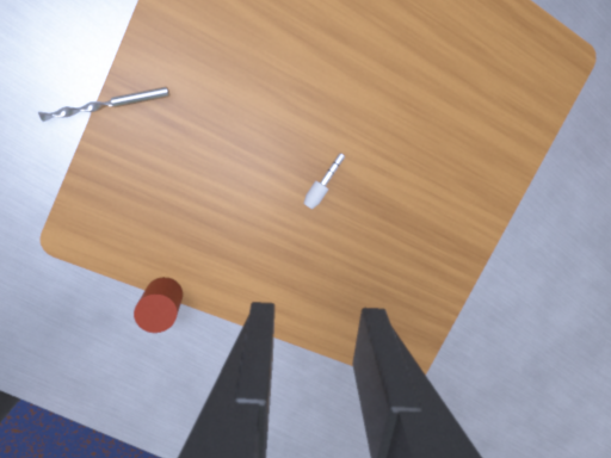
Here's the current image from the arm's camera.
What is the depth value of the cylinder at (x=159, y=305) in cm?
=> 24.3 cm
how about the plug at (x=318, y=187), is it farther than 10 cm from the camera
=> yes
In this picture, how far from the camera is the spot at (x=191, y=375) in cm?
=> 29.8 cm
